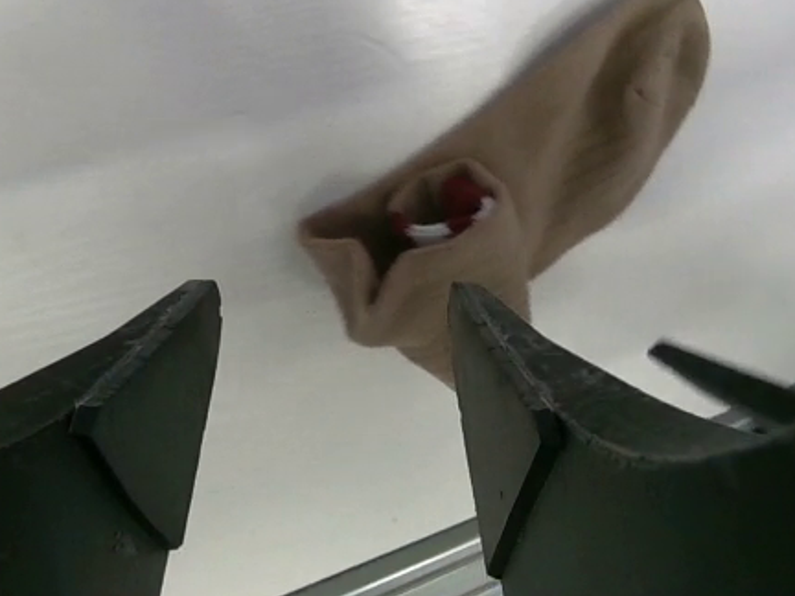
- What forward distance along the tool axis separates the fingertips from the tan sock at (565, 146), in centimetres? Roughly is fine.
- ~9 centimeters.
- Would the tool's pointing direction hit within 4 centimeters of the tan sock at (565, 146)?
- No.
